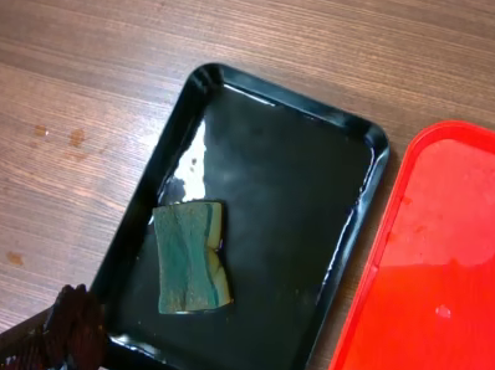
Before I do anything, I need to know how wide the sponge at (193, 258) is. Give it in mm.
53 mm
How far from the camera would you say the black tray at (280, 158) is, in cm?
37.6 cm
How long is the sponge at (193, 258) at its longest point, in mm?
97 mm
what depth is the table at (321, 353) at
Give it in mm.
351 mm
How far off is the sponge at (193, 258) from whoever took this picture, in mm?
356 mm
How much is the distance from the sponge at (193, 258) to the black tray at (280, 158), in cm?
11.9 cm
